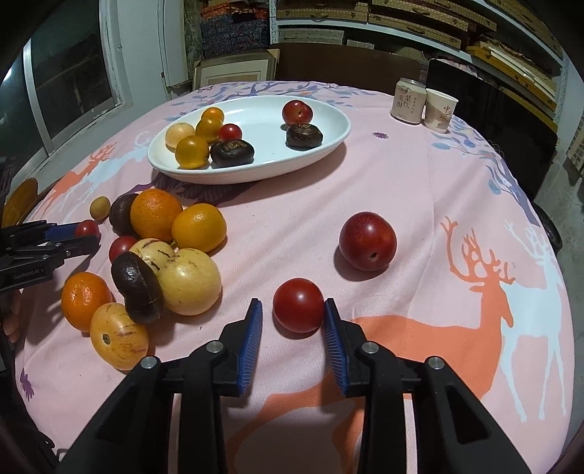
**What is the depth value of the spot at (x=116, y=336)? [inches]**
About 3.5 in

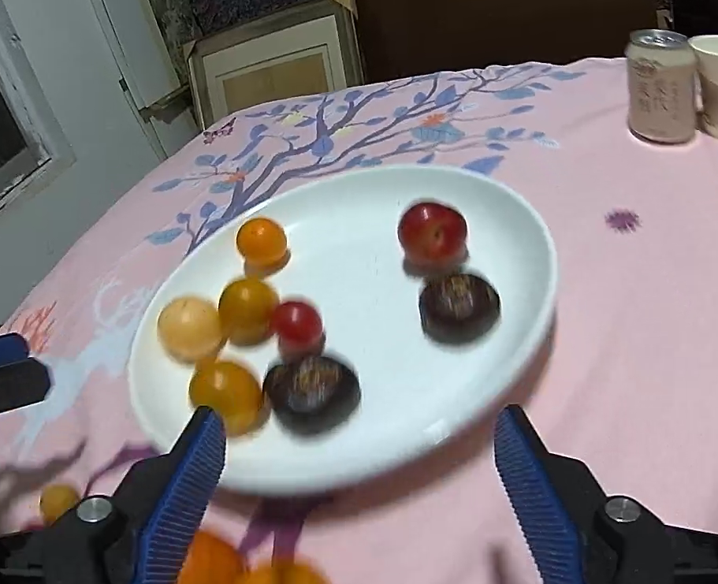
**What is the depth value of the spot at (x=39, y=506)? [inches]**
About 9.5 in

